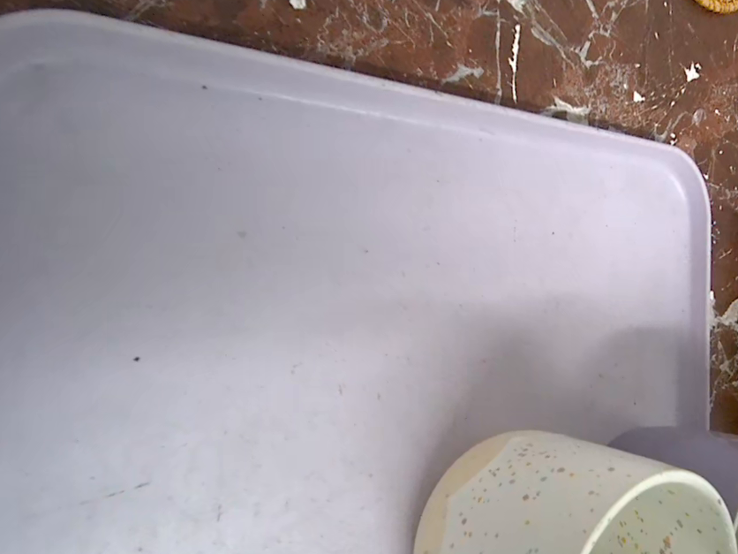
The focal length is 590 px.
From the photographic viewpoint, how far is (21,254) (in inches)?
7.63

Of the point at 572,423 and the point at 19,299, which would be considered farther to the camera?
the point at 572,423

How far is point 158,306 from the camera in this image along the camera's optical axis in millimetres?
205

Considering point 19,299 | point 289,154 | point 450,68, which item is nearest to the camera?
point 19,299

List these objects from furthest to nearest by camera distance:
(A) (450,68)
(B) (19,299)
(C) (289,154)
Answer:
(A) (450,68) → (C) (289,154) → (B) (19,299)

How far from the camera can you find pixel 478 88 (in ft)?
0.833

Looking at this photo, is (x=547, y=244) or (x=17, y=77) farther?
(x=547, y=244)

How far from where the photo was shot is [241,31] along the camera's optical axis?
0.220m

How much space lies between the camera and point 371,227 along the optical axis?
9.11 inches

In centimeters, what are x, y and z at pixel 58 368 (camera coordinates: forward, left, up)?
(19.6, 8.0, -2.5)

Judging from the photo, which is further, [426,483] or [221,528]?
[426,483]

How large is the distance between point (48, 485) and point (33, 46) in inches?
4.31

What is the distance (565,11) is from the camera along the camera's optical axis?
0.893 ft

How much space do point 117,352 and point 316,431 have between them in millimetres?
64

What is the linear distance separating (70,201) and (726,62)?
0.331m

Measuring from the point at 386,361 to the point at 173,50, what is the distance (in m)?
0.113

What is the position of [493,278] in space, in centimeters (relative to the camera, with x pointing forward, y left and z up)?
(25.1, -5.3, -0.1)

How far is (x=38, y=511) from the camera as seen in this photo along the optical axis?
0.633ft

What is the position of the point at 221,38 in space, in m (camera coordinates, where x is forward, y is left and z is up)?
(0.217, 0.042, 0.070)

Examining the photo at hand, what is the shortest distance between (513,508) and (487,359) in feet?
0.255

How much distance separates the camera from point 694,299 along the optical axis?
29.7 centimetres

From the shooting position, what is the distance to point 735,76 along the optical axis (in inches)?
12.81

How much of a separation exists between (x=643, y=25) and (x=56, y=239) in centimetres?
26.9
